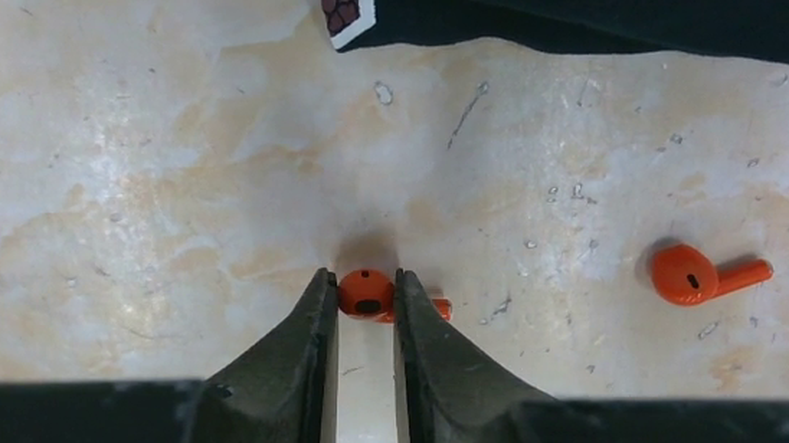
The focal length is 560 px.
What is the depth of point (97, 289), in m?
0.160
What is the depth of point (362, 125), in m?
0.147
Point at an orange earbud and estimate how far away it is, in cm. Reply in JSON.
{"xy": [686, 278], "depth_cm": 14.5}
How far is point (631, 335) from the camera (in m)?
0.162
